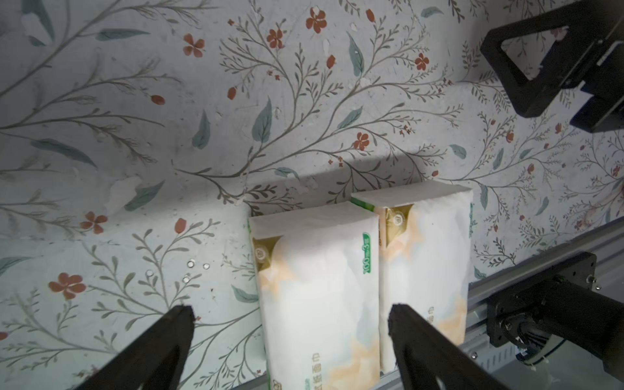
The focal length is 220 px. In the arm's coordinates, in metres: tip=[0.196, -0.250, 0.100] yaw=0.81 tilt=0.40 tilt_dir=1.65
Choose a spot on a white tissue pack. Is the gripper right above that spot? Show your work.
White tissue pack: pixel (315, 247)
Going straight down, the gripper lands at: (279, 269)
Offset right in the picture ≈ 0.022 m
Offset up in the picture ≈ 0.011 m
Picture right, in the arm's axes = (cos(yaw), sin(yaw)) = (cos(0.81), sin(0.81)) = (0.689, 0.724)
Picture up, in the arm's axes = (-sin(yaw), cos(yaw)) = (-0.724, 0.689)
Move = offset right × picture right + offset up × picture up = 0.022 × (0.689, 0.724) + 0.011 × (-0.724, 0.689) = (0.007, 0.024) m
Target = tip + move = (0.196, -0.250) + (0.007, 0.024) = (0.203, -0.226) m
Length of the move = √(0.007² + 0.024²) = 0.025 m
Lined up (within 0.02 m)? 0.025 ≥ 0.02, so no
